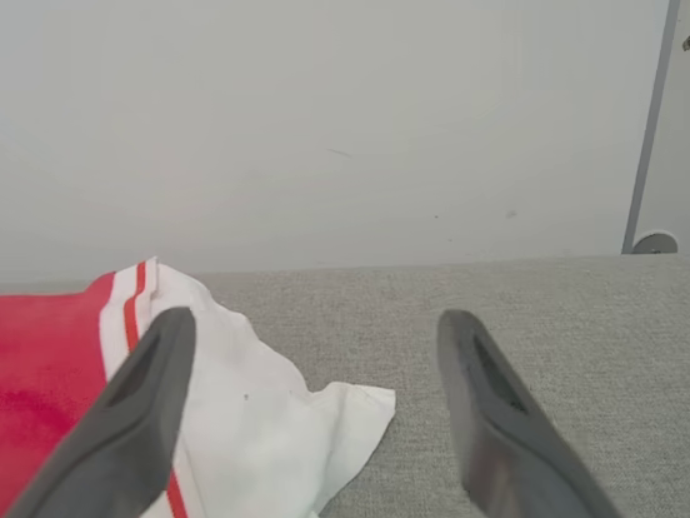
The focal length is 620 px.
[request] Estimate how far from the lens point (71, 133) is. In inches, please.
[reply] 18.5
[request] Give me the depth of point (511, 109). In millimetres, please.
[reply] 487
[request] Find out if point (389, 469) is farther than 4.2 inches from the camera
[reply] Yes.
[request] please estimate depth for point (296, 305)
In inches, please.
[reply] 12.6
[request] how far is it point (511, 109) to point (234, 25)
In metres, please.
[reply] 0.224
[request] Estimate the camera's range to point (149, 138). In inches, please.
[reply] 18.8
